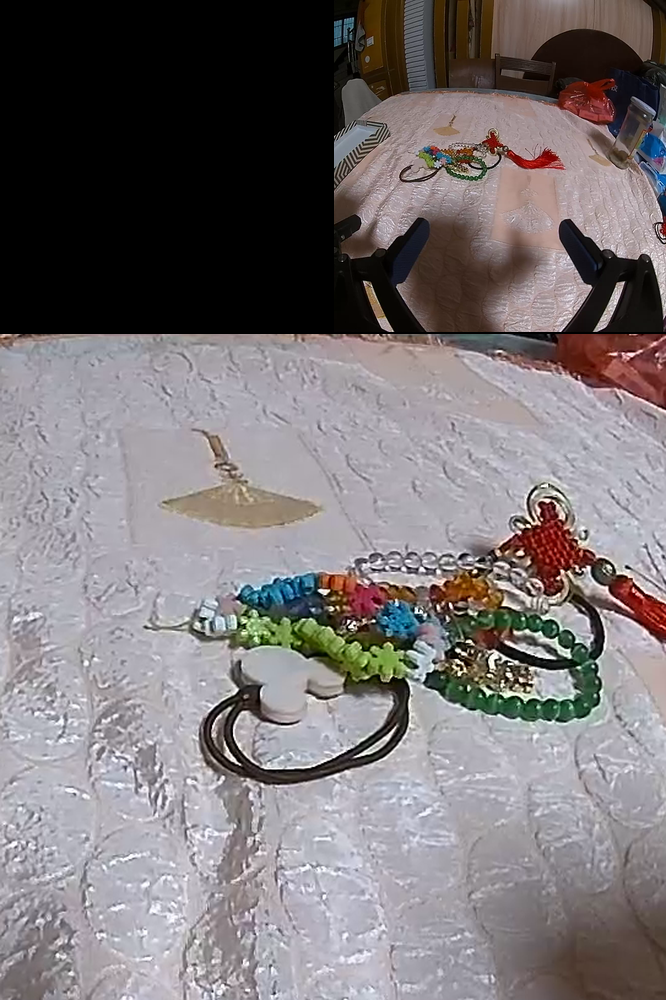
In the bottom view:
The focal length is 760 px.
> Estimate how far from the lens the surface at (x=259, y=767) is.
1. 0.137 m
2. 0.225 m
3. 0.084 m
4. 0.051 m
2. 0.225 m
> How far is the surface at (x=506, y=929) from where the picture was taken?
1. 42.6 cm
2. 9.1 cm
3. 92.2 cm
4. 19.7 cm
4. 19.7 cm
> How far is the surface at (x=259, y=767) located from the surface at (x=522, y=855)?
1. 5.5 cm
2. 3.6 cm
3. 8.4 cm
3. 8.4 cm
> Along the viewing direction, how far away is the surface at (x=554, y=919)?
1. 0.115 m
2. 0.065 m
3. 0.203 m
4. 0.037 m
3. 0.203 m
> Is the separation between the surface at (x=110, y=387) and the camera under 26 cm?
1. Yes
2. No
2. No
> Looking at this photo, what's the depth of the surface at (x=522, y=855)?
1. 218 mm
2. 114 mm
1. 218 mm
